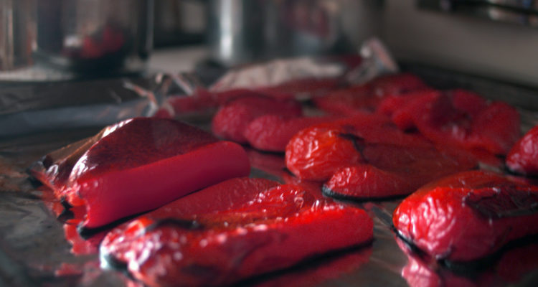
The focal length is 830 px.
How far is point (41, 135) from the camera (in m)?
0.48
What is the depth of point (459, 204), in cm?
35.7
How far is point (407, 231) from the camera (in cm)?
37.2
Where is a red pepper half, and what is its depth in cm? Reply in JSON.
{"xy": [140, 167], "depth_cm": 38.3}
